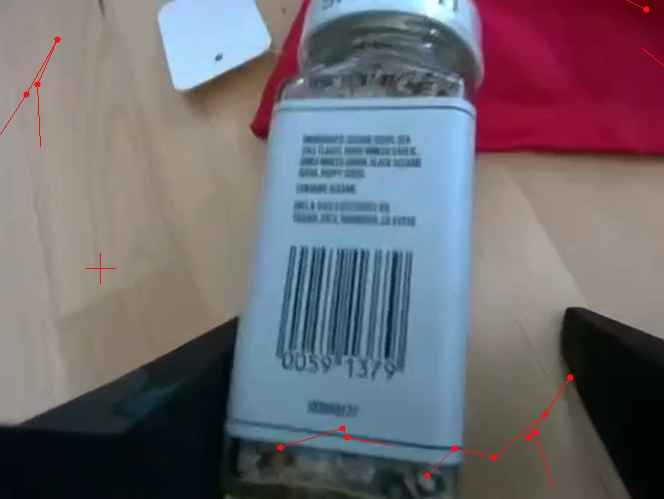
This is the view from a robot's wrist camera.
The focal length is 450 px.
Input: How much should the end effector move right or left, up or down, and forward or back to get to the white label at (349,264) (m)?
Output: Left by 0.016 m, then up by 0.025 m, then back by 0.021 m
